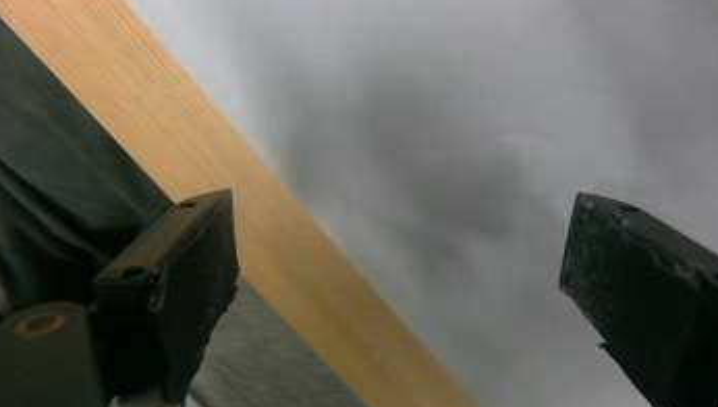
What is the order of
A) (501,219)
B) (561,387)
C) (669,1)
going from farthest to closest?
(561,387) → (501,219) → (669,1)

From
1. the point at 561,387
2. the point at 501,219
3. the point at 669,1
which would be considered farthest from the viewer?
the point at 561,387

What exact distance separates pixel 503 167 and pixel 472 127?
1.4 cm

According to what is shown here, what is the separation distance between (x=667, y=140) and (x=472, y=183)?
0.157 feet

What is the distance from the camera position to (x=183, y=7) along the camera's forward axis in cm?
11.1

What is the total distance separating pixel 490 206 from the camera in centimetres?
12.4

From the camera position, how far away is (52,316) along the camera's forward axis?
0.205ft

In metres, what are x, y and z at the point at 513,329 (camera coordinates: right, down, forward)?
(0.048, 0.039, 0.141)

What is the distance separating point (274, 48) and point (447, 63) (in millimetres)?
43

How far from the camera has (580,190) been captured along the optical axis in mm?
119

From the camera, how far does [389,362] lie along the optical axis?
167 millimetres

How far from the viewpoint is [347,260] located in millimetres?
149

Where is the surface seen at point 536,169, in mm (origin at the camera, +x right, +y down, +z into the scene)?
(46, -9, 118)

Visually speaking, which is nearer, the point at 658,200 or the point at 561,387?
the point at 658,200

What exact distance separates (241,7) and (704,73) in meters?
0.110

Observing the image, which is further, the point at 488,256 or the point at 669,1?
the point at 488,256

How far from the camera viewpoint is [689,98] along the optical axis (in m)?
0.107

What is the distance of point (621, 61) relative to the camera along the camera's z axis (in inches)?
4.13

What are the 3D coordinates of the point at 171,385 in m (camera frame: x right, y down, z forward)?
(-0.029, 0.028, 0.069)

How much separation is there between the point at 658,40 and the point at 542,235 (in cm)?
5.4

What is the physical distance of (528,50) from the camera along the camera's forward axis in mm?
106

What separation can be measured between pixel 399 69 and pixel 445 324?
8.0 centimetres
